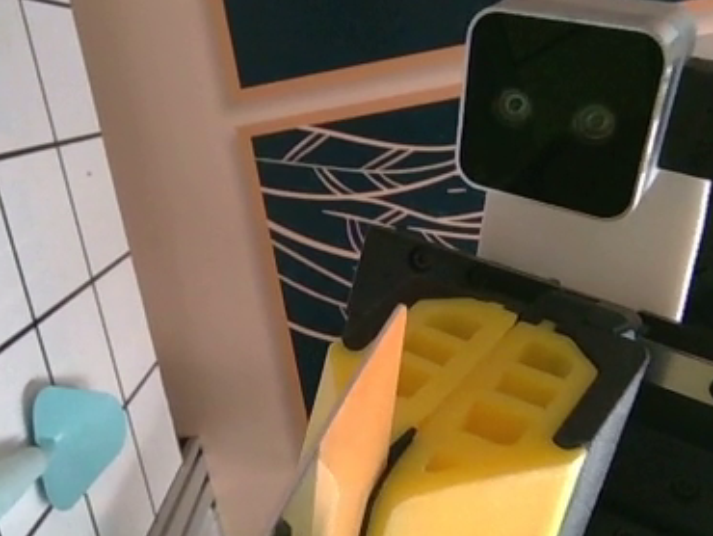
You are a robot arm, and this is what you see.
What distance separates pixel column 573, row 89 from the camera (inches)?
6.4 in

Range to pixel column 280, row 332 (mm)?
717 mm

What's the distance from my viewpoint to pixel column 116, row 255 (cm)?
60.7 cm

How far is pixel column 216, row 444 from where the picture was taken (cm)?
74.5 cm

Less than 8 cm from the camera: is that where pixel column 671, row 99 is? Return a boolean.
false

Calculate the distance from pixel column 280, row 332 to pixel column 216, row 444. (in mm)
136 mm

